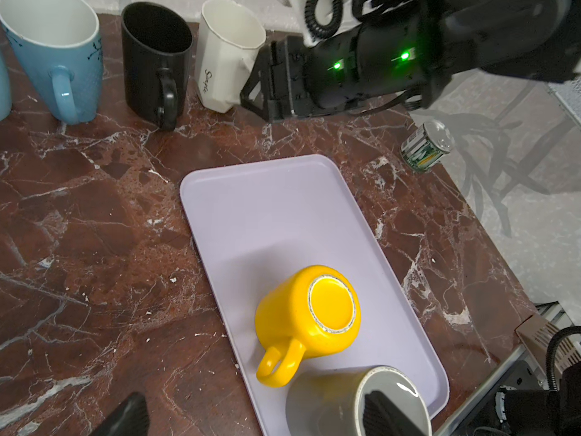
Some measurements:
1. What's the camera's distance to the yellow mug @ (309, 314)? Give it in metres.
0.247
2. How far left or right, up or down, and forward or back must the fingertips move to reach the white mug @ (234, 52)? Give it in metres. Use signs: + is right and up and forward.
-0.022, 0.134, 0.346
3. Exercise: find the lateral displacement from the fingertips to the base-up grey mug @ (325, 400). Give it in metres. Positive means right.
0.063
